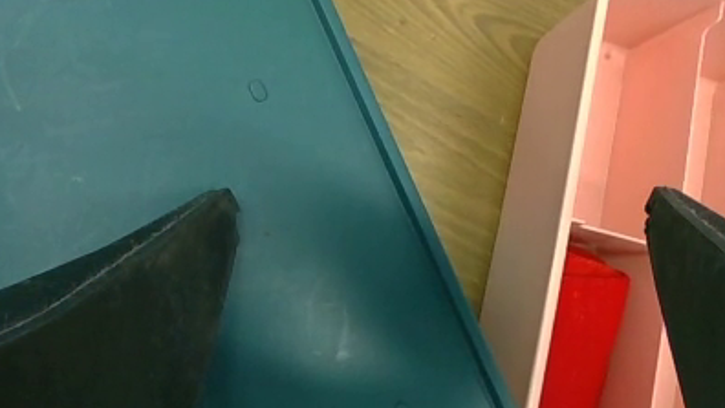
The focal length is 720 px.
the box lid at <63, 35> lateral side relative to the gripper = Left
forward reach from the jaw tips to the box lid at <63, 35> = 1.1 inches
